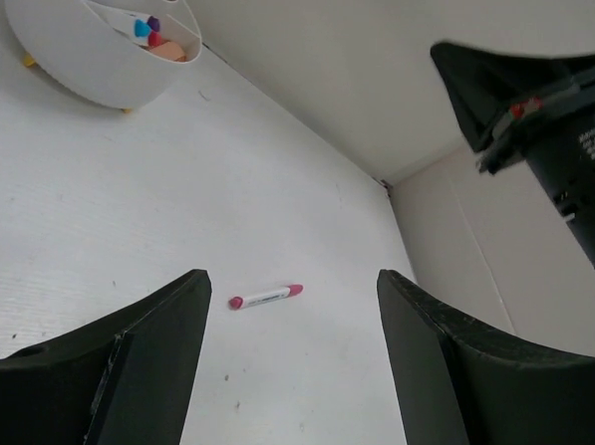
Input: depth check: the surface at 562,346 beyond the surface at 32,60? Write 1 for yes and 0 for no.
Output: 1
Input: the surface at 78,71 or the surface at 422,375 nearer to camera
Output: the surface at 422,375
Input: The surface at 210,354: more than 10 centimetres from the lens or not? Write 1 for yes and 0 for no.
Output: 1
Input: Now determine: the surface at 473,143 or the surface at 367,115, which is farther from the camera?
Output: the surface at 367,115
